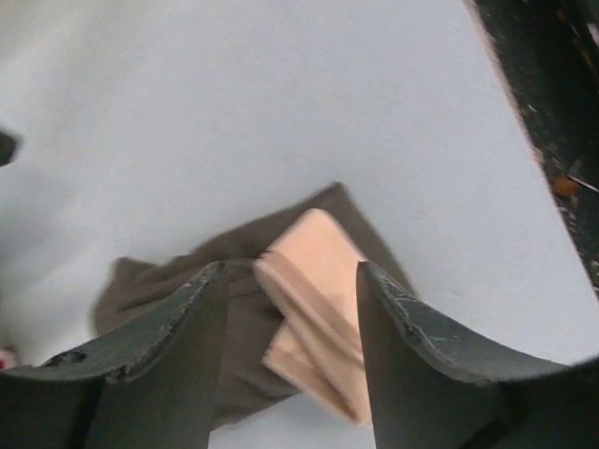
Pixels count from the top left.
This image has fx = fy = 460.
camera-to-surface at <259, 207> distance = 244 millimeters
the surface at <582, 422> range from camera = 38 millimeters
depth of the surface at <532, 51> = 192 millimeters
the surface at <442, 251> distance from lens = 203 millimeters
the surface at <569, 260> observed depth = 181 millimeters
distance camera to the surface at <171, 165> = 268 millimeters
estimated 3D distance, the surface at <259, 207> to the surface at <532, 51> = 147 millimeters
